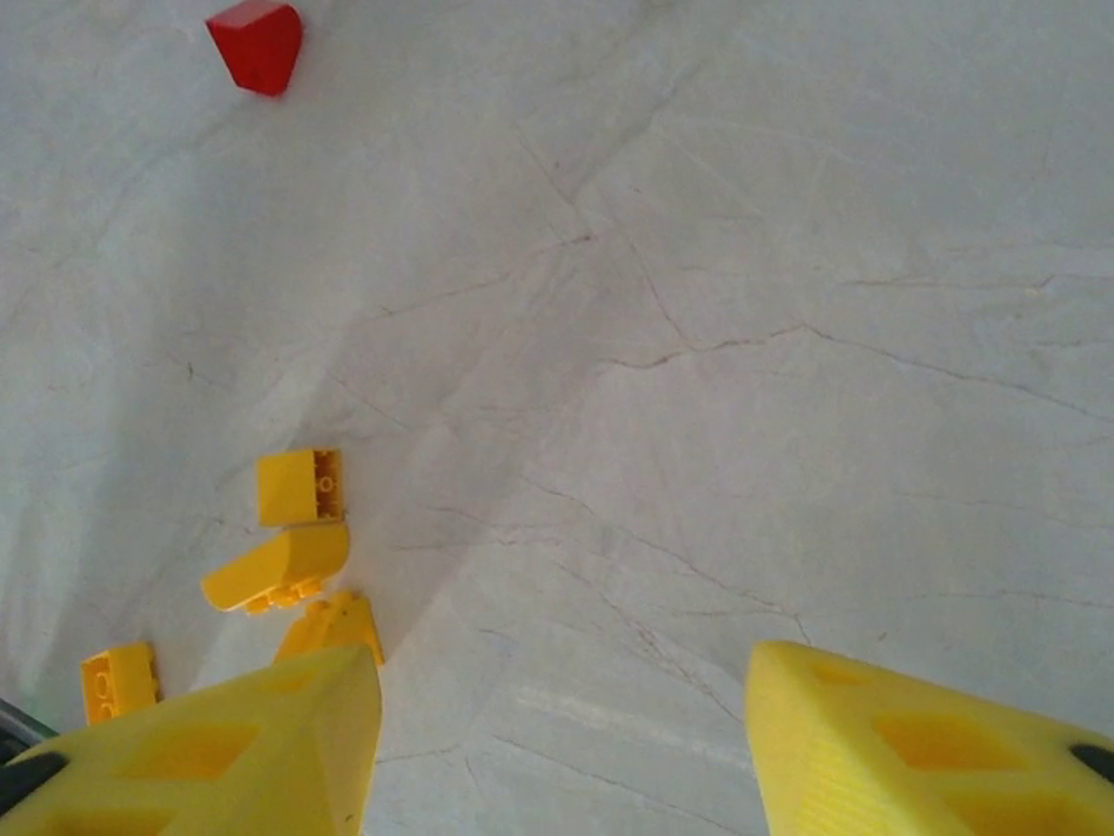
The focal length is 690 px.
true length of the yellow-orange lego @ x=281, y=573 = 6.2 centimeters
